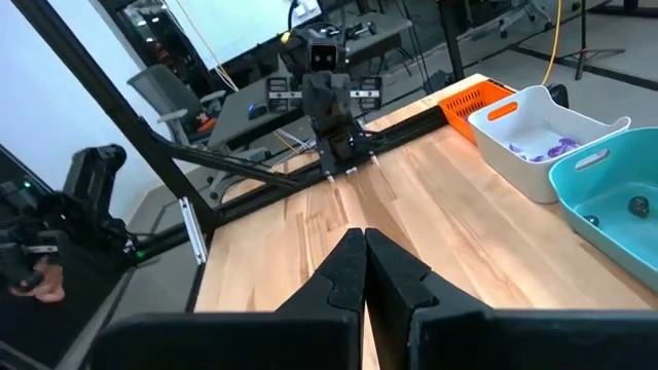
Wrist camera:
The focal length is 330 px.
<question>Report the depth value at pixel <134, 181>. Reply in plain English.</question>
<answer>The distance from the camera to pixel <134, 181> is 3.32m.</answer>
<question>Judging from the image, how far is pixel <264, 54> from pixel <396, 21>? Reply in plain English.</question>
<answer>Going straight from pixel <264, 54> to pixel <396, 21> covers 2.20m.</answer>
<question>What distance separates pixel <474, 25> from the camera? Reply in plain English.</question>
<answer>The camera's distance to pixel <474, 25> comes out to 3.47m.</answer>
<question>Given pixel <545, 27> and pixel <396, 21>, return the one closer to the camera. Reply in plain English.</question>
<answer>Comparing pixel <545, 27> and pixel <396, 21>, the smaller distance from the camera belongs to pixel <396, 21>.</answer>
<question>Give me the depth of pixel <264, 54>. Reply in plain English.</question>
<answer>The distance between the lens and pixel <264, 54> is 3.02m.</answer>
